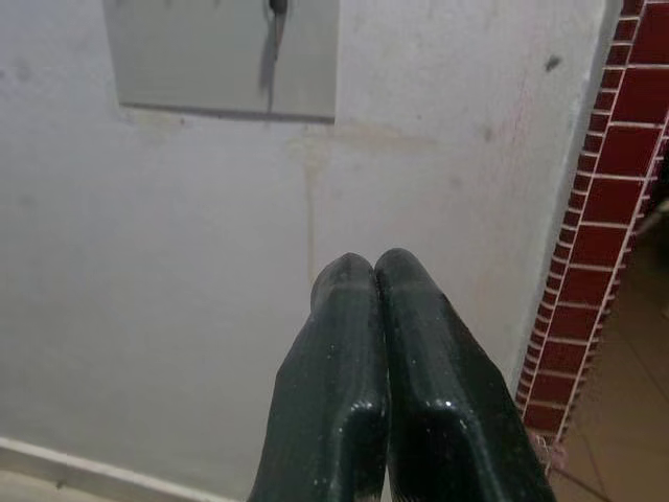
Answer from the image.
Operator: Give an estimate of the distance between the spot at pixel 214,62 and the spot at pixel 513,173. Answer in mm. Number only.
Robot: 371
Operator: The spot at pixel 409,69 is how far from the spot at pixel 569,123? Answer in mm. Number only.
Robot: 181
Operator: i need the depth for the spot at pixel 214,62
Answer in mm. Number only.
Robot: 506
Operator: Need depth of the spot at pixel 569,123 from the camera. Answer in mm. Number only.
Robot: 458
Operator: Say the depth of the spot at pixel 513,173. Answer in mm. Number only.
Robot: 489
